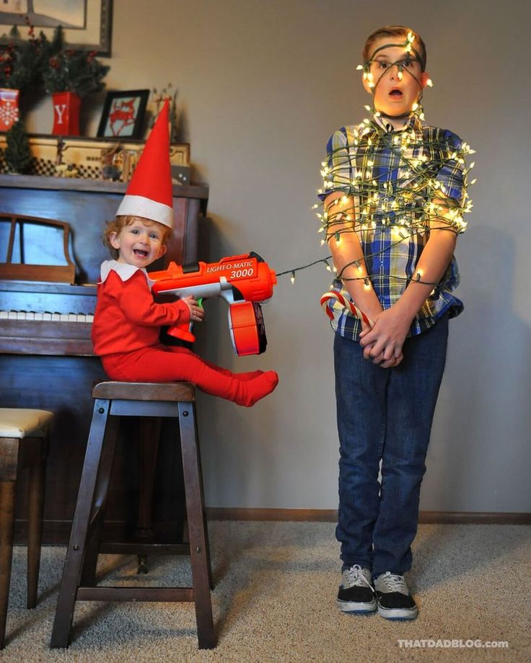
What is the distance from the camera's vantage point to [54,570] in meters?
1.92

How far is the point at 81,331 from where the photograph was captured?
195cm

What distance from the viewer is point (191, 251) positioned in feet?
7.11

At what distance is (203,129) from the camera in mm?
2611

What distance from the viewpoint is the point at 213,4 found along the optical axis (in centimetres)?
261

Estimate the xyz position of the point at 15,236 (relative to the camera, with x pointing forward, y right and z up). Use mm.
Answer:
(2227, -778, 295)

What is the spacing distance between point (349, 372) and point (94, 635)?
810 millimetres

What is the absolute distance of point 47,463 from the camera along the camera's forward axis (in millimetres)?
2172

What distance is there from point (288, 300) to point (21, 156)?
104cm

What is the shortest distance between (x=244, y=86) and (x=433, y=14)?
75cm

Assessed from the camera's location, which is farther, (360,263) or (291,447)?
(291,447)

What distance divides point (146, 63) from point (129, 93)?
14 cm

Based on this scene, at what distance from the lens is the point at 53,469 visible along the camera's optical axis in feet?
7.12

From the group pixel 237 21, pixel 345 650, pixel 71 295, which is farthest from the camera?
pixel 237 21

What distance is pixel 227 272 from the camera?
1663mm

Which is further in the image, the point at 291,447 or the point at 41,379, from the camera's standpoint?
the point at 291,447

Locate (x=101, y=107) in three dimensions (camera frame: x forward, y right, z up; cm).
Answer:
(256, -59, 80)

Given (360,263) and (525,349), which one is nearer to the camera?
(360,263)

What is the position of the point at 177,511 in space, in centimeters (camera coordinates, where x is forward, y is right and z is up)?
(219, -27, -55)

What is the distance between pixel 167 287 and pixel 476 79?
164 centimetres

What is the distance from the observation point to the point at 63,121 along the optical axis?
8.01 feet

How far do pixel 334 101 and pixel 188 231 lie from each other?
872 mm

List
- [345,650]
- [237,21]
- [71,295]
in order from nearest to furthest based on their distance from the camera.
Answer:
[345,650]
[71,295]
[237,21]
